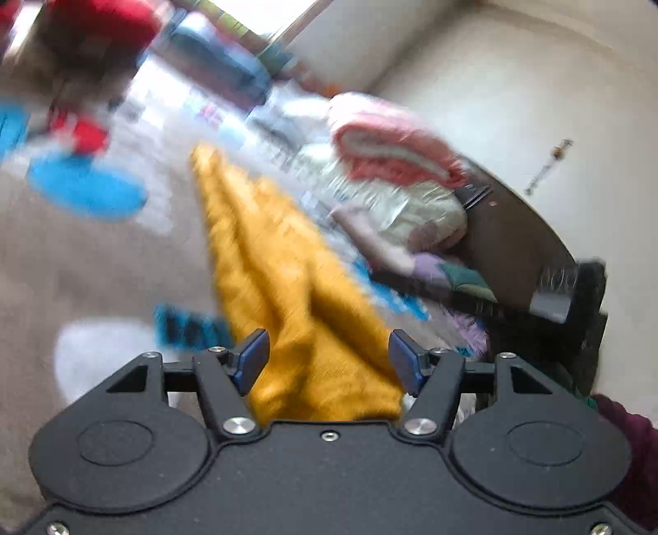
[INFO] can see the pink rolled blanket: 1
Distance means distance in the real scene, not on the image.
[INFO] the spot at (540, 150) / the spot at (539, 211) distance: 34.1 cm
